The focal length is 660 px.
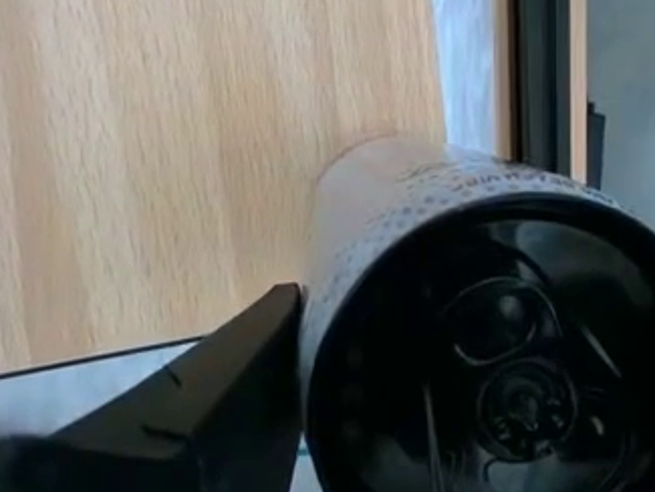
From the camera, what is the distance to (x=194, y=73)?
219mm

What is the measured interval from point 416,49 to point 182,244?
0.343 ft

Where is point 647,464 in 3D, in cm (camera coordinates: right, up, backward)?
(4.7, -3.2, -9.1)

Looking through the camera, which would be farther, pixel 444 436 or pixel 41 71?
pixel 41 71

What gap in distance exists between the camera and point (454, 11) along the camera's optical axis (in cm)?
26.1

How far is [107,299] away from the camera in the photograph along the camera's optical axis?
0.760 feet

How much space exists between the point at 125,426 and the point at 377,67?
0.586 ft

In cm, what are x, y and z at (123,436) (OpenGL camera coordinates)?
(-1.9, -1.8, -6.6)

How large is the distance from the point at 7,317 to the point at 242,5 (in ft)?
0.416

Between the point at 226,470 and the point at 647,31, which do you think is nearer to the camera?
the point at 226,470

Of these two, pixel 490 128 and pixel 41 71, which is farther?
pixel 490 128

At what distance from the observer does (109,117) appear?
0.220 metres

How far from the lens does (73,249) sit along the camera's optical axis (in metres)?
0.227

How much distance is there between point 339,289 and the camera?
9.2 centimetres

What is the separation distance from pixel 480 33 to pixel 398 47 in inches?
2.39

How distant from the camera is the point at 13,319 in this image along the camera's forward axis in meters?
0.230

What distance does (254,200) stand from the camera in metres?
0.230

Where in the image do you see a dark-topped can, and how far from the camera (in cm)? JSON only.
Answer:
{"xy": [500, 398], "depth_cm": 9.1}
